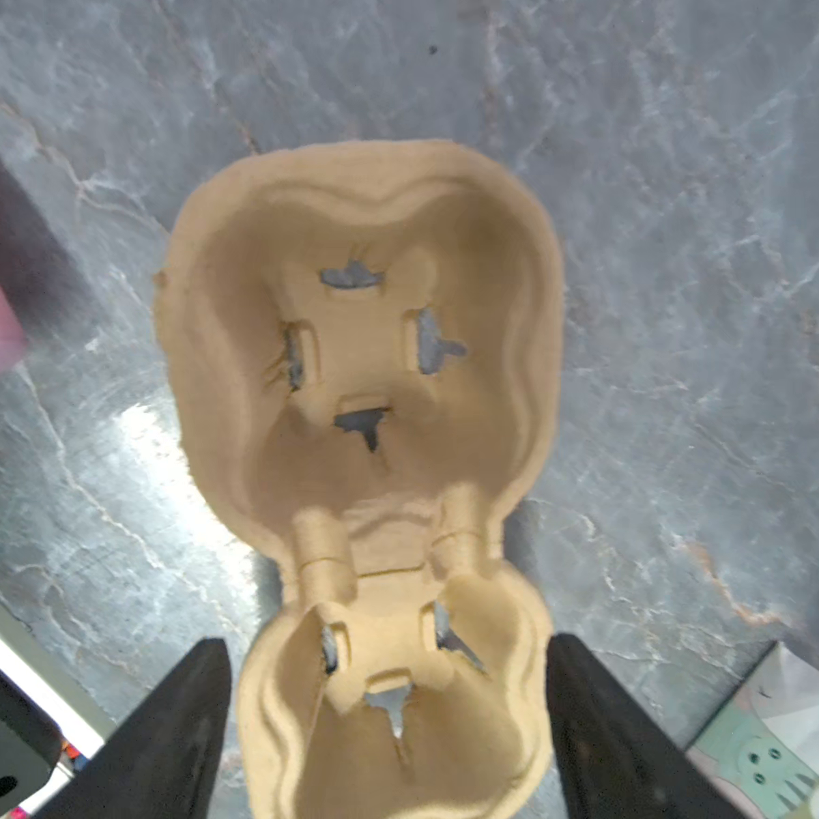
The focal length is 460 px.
The end effector reaches the brown pulp cup carrier @ x=358, y=294 with its fingertips after moving 0.5 centimetres to the left, 4.8 centimetres up and 9.6 centimetres forward.
